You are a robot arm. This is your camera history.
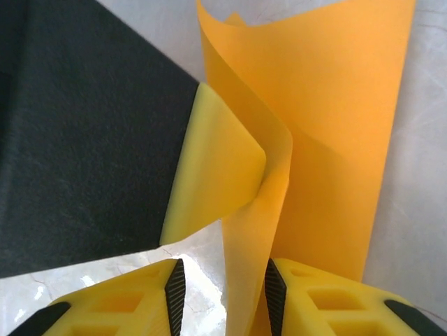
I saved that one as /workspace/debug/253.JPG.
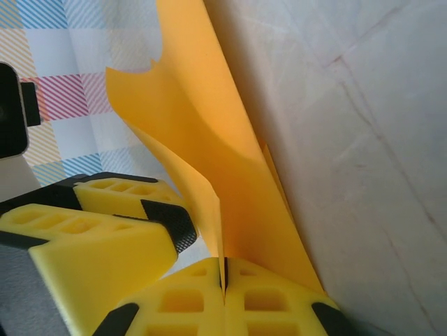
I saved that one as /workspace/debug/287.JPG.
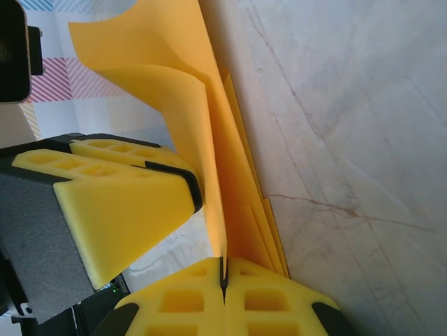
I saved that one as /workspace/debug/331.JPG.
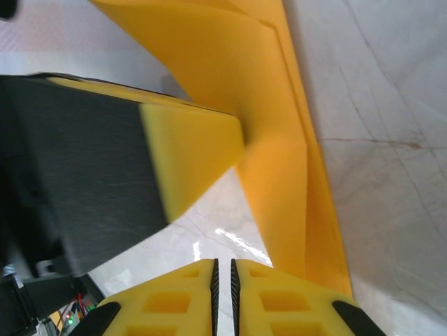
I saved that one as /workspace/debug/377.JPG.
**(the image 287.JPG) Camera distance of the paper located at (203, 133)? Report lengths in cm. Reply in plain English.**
The scene depth at the paper located at (203, 133) is 9.5 centimeters.

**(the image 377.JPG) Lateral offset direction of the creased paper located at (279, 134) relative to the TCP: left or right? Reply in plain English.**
To bring the tool in line with the creased paper located at (279, 134), nudge it right.

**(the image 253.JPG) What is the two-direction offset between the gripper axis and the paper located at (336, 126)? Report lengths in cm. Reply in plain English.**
In the plane at right angles to the fingers, the tool must move to align with the paper located at (336, 126) by 3.8 centimeters right and 4.4 centimeters up.

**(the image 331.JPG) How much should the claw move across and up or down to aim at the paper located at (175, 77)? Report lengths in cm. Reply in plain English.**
Pointing the fingers straight at the paper located at (175, 77) calls for a shift of 1.6 centimeters left and 5.9 centimeters up.

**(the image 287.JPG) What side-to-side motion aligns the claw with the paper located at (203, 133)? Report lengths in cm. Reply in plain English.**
The lateral offset of the paper located at (203, 133) from the gripper fingertips is 0.8 centimeters left.

